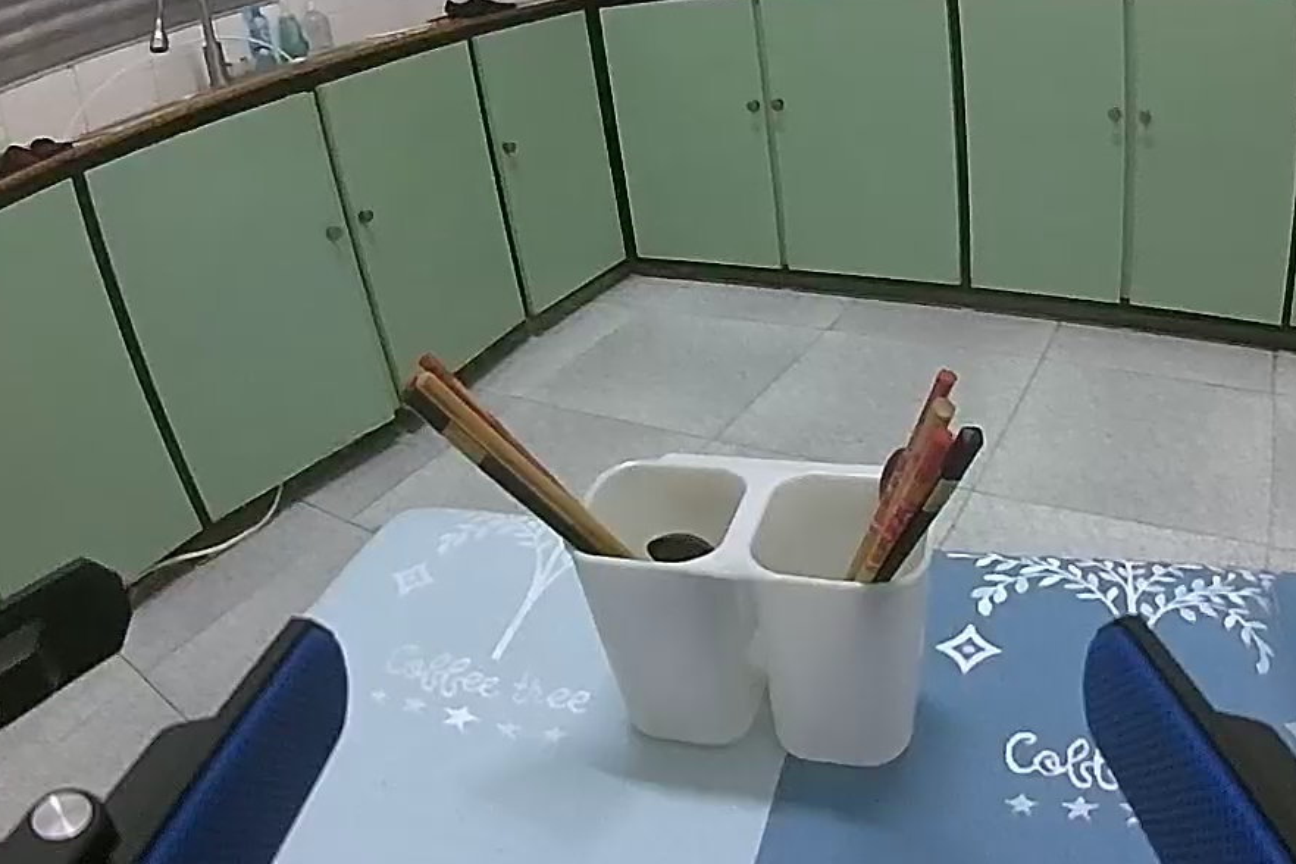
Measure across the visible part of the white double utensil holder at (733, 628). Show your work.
True span ~ 14.2 cm
Edges: (585, 595), (924, 621)
Span in pixels = sqrt((924 - 585)**2 + (621 - 595)**2) = 340 px
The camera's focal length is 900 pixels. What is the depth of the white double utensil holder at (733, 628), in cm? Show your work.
Distance from the camera = focal length * true span / span in pixels = 900 * 14.2 / 340 = 37.6 cm
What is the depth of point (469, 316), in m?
1.957
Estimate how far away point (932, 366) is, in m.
1.802
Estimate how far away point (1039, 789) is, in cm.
36.0
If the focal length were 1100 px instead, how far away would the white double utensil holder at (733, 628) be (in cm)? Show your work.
Distance from the camera = focal length * true span / span in pixels = 1100 * 14.2 / 340 = 45.9 cm
